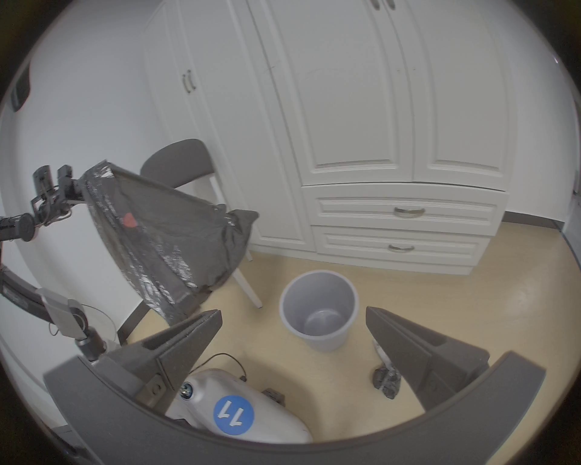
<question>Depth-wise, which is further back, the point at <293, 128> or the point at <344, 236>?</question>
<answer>The point at <344, 236></answer>
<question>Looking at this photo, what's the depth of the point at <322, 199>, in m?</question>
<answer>Around 0.601 m</answer>
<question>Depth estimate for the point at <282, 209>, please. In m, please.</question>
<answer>Around 0.727 m</answer>
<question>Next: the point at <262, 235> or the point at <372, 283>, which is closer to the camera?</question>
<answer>The point at <372, 283></answer>
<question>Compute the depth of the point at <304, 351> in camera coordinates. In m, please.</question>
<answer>Around 0.507 m</answer>
